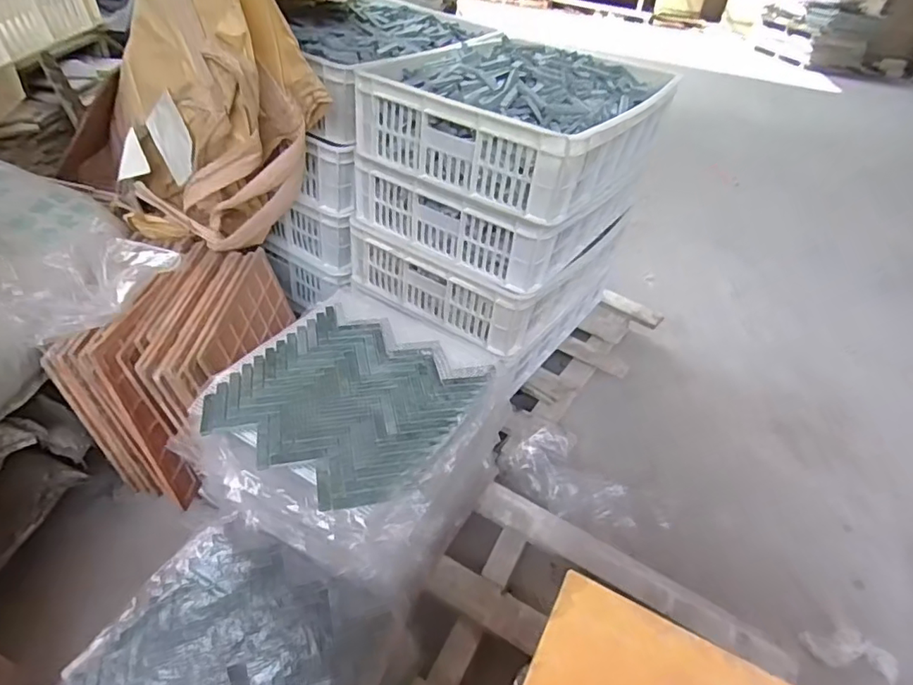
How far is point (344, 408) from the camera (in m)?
0.72
